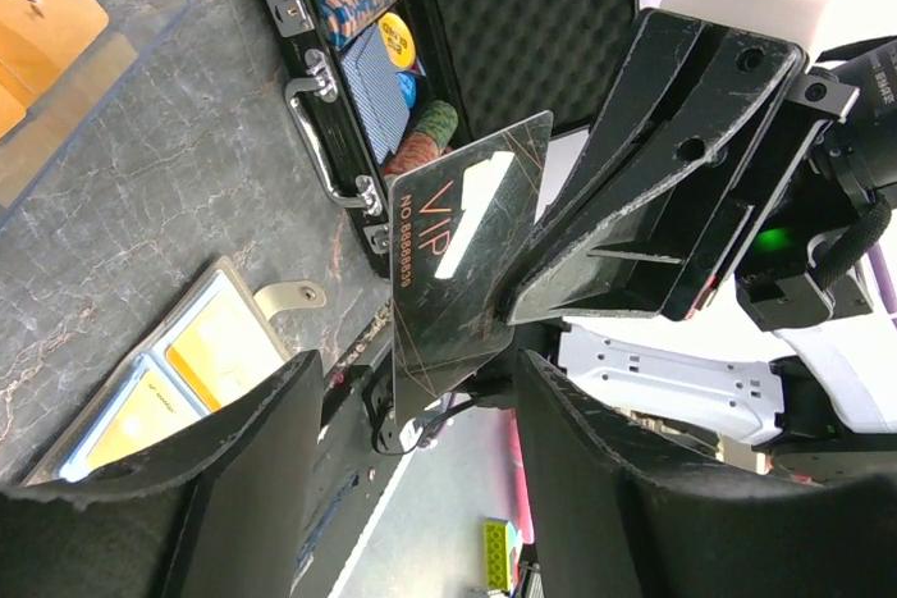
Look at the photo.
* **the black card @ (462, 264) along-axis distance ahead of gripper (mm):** 21
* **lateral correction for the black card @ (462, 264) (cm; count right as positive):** +1.2
